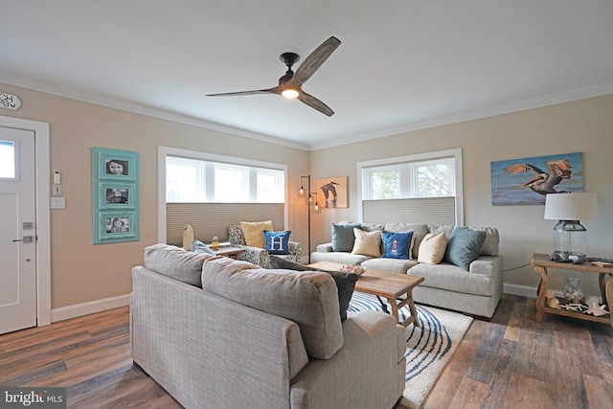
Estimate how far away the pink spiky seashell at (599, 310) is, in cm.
269.9
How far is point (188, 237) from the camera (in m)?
3.803
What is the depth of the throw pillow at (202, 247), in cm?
257.4
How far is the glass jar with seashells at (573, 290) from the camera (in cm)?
294.1
